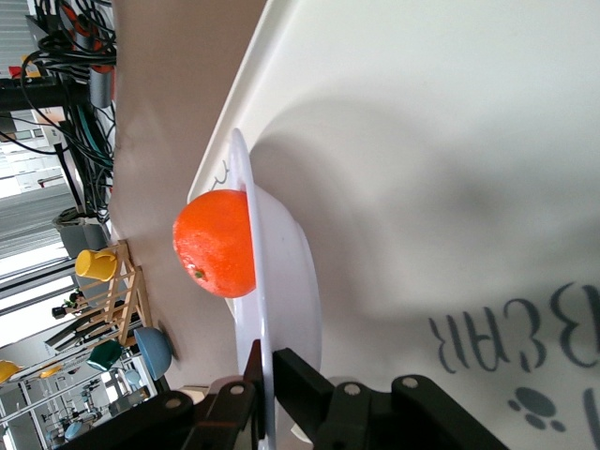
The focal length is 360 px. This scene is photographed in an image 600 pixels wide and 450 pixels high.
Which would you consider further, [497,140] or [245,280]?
[245,280]

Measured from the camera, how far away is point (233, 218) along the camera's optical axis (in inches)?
7.16

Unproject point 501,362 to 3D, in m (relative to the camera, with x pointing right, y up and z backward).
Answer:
(0.087, -0.060, -0.158)

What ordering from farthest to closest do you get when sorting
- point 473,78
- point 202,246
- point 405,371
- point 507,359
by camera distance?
1. point 405,371
2. point 202,246
3. point 507,359
4. point 473,78

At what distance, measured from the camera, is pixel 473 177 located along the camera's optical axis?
0.468 ft

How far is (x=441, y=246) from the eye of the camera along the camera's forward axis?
16.5 centimetres

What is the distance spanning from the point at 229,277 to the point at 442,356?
11.6cm

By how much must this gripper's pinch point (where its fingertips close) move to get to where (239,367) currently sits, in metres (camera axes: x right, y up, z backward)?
(-0.041, -0.055, -0.132)

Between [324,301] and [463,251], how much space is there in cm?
12.2

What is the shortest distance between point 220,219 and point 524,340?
145 millimetres

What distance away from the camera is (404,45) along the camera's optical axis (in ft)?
0.488

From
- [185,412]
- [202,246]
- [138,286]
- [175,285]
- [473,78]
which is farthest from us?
[138,286]

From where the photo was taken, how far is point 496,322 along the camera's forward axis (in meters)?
0.154

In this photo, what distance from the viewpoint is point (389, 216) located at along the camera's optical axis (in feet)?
0.606

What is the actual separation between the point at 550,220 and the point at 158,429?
0.463ft

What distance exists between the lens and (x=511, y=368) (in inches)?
6.10

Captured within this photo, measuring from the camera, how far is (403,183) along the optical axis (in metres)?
0.171

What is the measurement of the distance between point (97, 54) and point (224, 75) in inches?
13.99

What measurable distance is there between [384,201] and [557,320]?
8.7 cm

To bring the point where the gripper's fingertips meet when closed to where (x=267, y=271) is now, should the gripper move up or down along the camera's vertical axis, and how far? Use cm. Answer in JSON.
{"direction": "up", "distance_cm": 4.2}

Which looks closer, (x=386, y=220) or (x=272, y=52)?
(x=386, y=220)

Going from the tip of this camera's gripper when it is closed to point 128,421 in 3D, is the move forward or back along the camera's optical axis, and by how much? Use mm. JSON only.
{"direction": "back", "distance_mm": 63}

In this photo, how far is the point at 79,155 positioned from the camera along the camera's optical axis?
0.862 meters

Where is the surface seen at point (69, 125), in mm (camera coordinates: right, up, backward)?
(-509, 222, -787)

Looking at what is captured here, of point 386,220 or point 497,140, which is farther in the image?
point 386,220

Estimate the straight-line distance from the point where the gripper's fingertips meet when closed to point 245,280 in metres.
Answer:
0.043

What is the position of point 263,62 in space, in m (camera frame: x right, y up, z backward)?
(-0.024, 0.101, -0.222)
